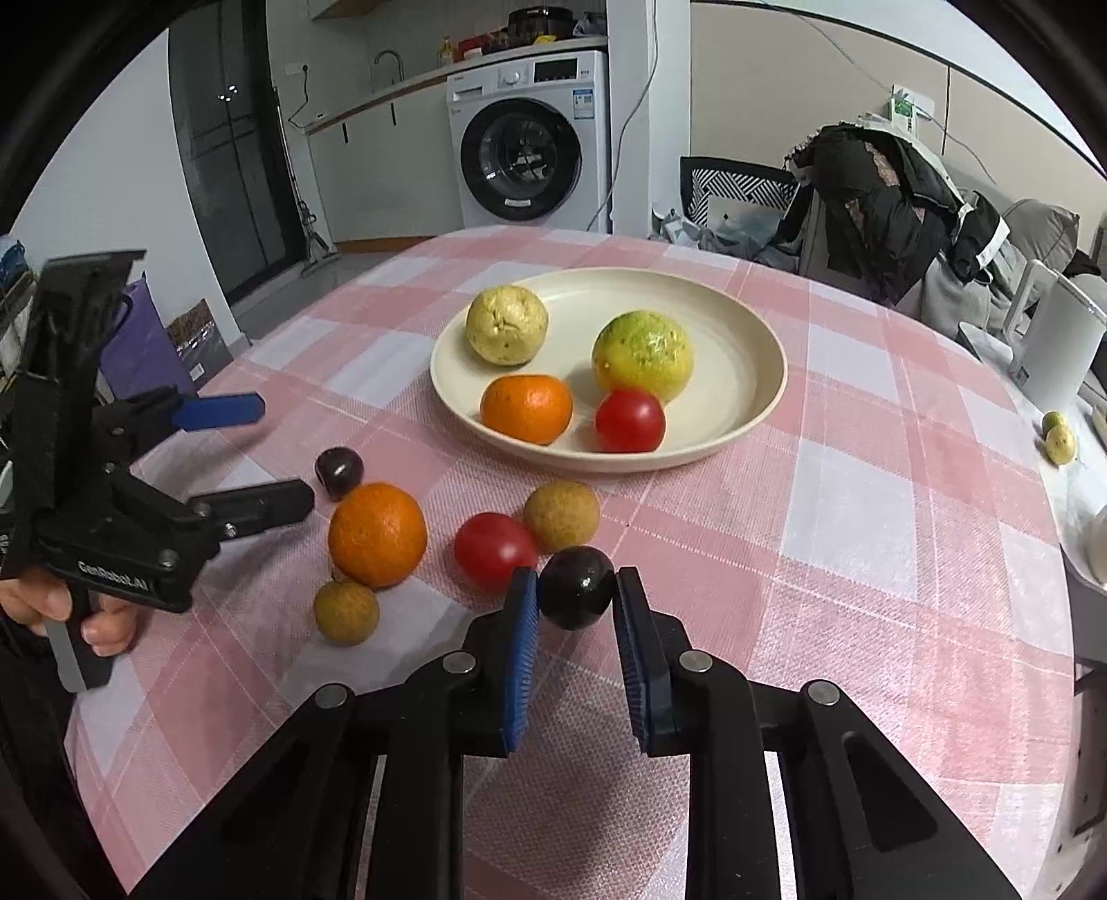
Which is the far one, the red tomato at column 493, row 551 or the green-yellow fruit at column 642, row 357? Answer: the green-yellow fruit
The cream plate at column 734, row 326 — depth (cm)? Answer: 26 centimeters
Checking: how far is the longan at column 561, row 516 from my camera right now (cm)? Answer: 16 centimeters
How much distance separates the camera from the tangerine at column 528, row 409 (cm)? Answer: 18 centimeters
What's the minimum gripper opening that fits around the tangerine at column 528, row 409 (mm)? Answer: 43 millimeters
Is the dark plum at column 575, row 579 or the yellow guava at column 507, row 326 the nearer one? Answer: the dark plum
